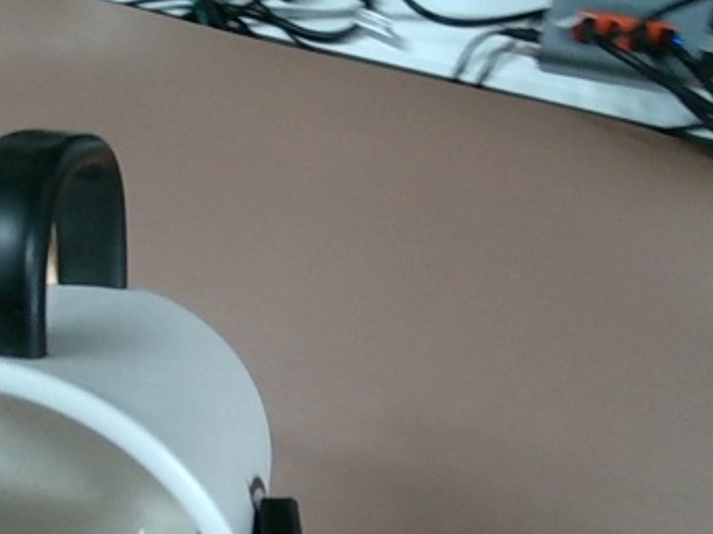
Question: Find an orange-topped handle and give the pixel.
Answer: can't see any orange-topped handle

